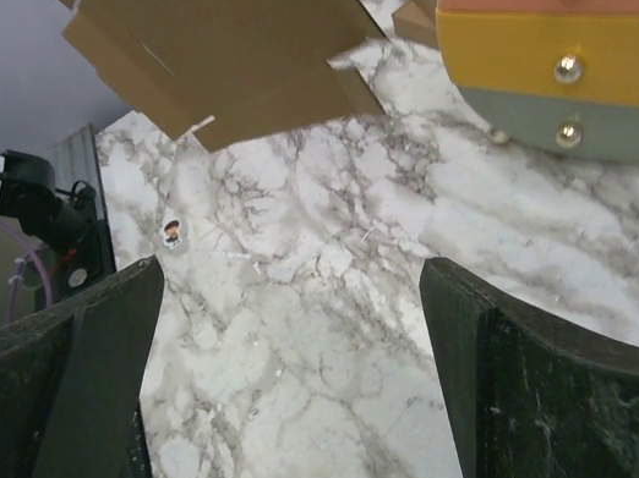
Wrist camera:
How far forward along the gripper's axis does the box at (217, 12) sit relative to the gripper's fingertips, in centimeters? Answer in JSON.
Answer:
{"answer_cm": 15.4}
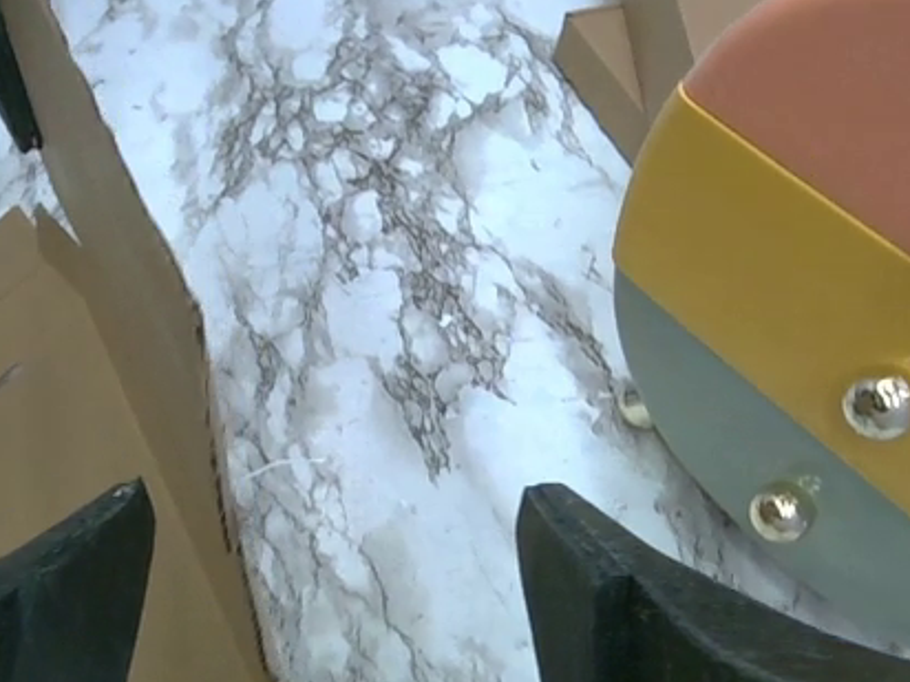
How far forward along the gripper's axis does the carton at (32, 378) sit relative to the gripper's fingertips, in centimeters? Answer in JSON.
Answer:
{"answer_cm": 16.0}
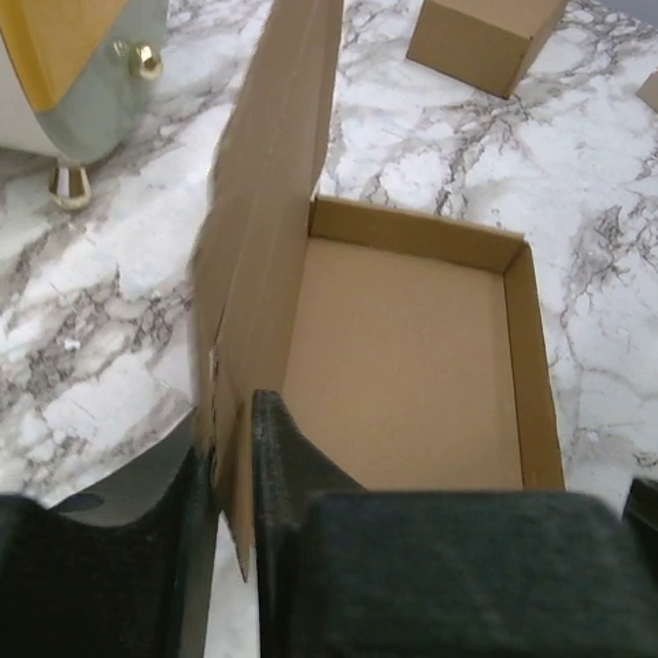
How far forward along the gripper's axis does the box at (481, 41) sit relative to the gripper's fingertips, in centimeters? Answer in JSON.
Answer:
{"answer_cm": 37.4}
